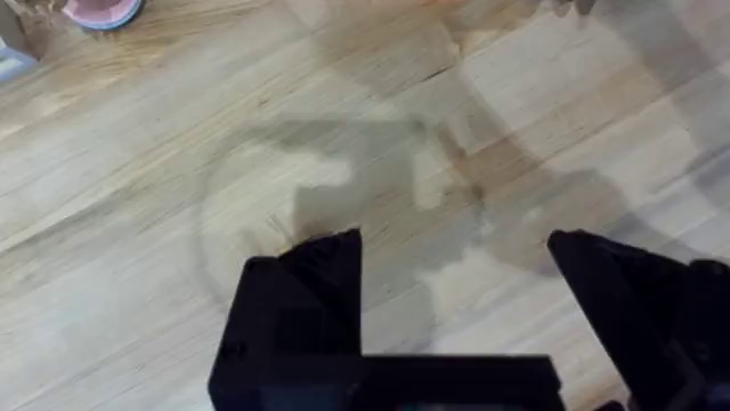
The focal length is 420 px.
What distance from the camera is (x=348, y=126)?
1.380 ft

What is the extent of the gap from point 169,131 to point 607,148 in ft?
1.487

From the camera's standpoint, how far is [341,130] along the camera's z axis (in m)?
0.420

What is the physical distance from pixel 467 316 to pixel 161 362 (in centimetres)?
31.8

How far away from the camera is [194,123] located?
0.408 m

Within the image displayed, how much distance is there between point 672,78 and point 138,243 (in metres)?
0.583

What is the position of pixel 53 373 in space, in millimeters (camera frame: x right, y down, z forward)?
(-304, 162, 410)

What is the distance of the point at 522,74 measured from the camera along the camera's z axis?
0.432 meters

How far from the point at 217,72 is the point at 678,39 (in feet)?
1.588

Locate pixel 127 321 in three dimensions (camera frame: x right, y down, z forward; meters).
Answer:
(-0.233, 0.111, 0.413)

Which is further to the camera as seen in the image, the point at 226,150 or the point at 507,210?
the point at 507,210

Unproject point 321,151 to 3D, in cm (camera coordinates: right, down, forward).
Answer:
(-4.1, -5.9, 42.0)

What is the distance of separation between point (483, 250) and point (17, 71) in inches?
19.10

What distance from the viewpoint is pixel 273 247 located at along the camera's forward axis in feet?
1.383

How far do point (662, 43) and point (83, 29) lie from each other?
586 mm

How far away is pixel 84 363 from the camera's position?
1.351 feet

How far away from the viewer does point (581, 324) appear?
1.494 feet

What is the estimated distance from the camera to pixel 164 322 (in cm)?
41.6

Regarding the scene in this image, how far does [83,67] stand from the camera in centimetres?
39.6

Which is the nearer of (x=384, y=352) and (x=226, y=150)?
(x=226, y=150)
